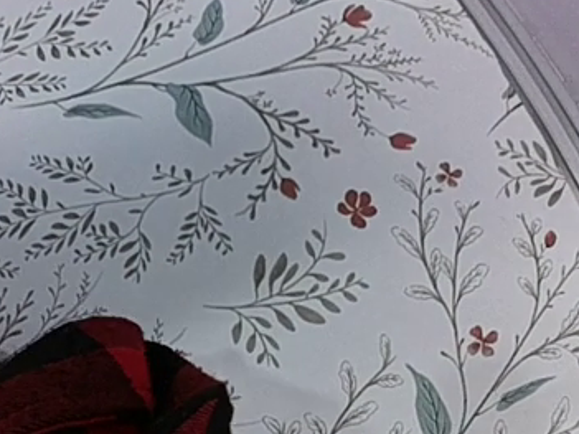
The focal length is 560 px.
> What's the distance to the spot at pixel x=149, y=113 from the camera position? Roughly is fine.
about 264 mm
> please estimate depth for the spot at pixel x=479, y=347
Roughly is fine.
about 224 mm
> The spot at pixel x=553, y=386 and the spot at pixel x=330, y=147: which is further from the camera?
the spot at pixel x=330, y=147
> what depth is the spot at pixel x=0, y=342 at
Roughly is fine.
about 230 mm
> What depth does the camera see the spot at pixel x=296, y=225 at? Roughly is fine.
about 244 mm
> Depth to the spot at pixel x=494, y=307, please. Roughly is fine.
about 230 mm
> How distant is the spot at pixel x=553, y=386 from the spot at pixel x=0, y=342? Roughly is fine.
about 248 mm
